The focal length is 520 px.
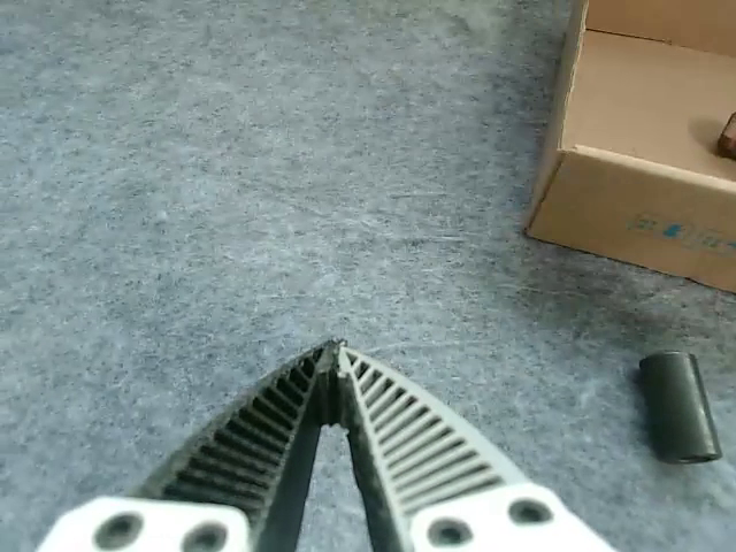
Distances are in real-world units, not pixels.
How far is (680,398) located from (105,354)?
0.202 m

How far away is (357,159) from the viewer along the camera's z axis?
24.2 centimetres

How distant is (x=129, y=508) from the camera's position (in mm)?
74

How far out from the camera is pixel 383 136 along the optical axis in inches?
9.78

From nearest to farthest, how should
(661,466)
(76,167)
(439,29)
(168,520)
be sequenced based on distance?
(168,520) < (661,466) < (76,167) < (439,29)

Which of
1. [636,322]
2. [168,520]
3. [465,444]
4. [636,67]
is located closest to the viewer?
[168,520]

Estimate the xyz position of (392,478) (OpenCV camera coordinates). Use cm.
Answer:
(0.4, 3.4, 8.7)

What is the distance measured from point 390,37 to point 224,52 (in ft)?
0.297

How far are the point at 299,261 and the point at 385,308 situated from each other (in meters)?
0.042

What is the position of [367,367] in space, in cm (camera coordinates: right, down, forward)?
(0.0, 2.1, 11.9)

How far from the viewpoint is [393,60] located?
276 mm

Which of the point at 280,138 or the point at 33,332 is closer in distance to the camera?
the point at 33,332

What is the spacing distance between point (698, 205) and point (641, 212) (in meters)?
0.017

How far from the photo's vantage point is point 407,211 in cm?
22.6

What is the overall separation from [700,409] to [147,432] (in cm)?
18.4

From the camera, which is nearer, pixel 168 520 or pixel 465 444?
pixel 168 520

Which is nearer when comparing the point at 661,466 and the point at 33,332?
the point at 661,466

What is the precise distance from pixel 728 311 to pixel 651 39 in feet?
0.517

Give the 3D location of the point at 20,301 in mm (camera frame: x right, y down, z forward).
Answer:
(-139, 10, 208)

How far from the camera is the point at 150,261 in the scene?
0.216 meters

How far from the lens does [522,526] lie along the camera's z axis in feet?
0.240

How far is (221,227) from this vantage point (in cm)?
22.4

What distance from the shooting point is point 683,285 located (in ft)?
0.671
